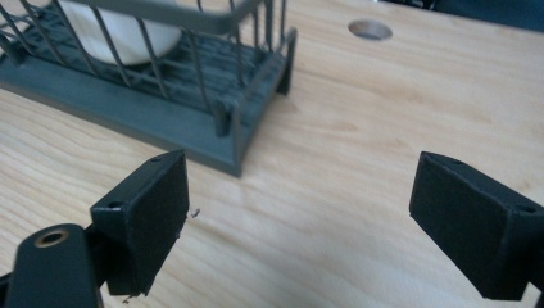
how far away is point (22, 132) from the camera in this shot
Use cm.
20.3
Distance from point (26, 144) to point (415, 77) (cm)?
32.4
In this picture, how far from the camera is point (402, 119) (cm)?
22.5
What's the z-distance of point (415, 77) from the camera (cm)?
26.3
From this vantage point, how far off is point (96, 41) (cm)?
18.8
